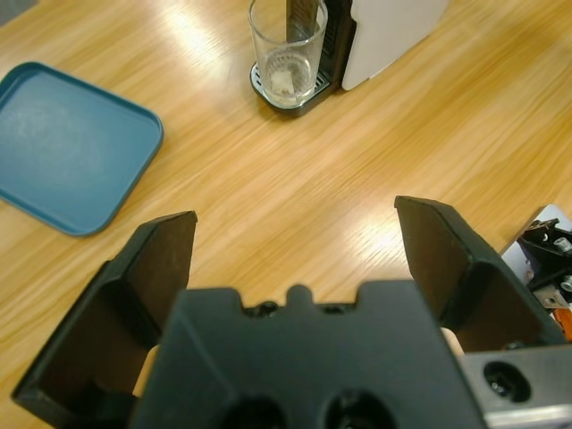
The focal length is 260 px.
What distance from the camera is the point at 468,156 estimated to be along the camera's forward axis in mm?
336

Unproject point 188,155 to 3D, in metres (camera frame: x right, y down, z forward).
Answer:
(-0.126, -0.092, 0.323)

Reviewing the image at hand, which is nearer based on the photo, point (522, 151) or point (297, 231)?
point (297, 231)

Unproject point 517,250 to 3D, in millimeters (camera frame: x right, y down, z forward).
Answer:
(258, 22, 302)

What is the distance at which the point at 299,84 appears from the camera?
11.29 inches

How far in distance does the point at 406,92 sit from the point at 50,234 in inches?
18.48

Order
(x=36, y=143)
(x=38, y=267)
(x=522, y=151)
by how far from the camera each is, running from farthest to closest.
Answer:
(x=522, y=151)
(x=36, y=143)
(x=38, y=267)

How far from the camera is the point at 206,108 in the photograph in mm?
338

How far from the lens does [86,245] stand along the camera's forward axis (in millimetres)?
295

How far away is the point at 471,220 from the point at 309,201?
19.6 cm

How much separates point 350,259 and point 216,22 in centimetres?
37.2

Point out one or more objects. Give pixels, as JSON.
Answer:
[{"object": "glass", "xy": [288, 46]}]

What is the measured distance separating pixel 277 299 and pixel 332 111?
9.72 inches

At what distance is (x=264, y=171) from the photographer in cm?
32.3

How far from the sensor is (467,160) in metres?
0.335

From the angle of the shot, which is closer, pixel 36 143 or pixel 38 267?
pixel 38 267

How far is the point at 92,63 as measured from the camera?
34.7 cm

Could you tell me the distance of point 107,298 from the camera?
0.072 metres
